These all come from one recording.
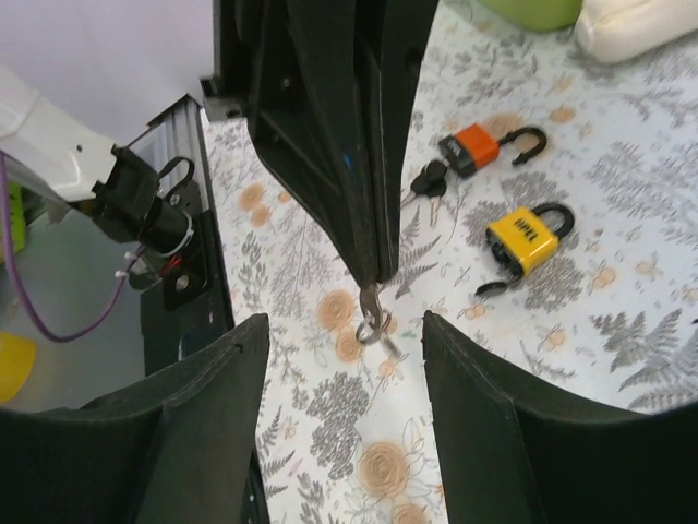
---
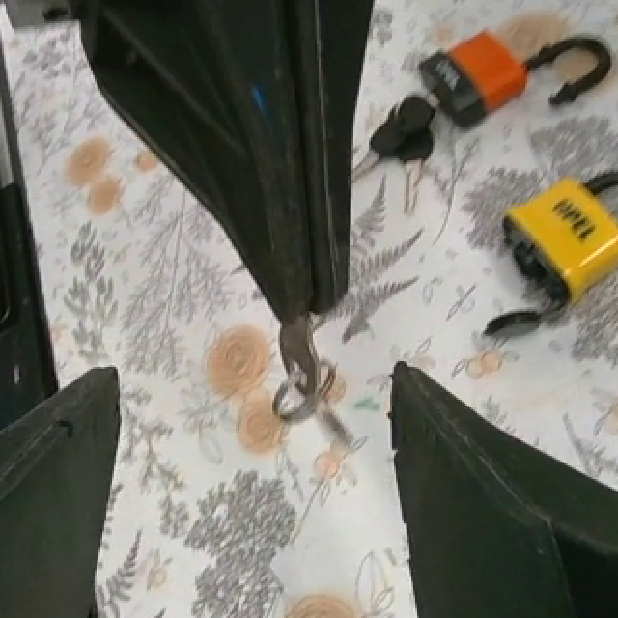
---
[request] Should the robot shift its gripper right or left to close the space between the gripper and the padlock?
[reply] right
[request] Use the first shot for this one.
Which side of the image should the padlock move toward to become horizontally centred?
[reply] left
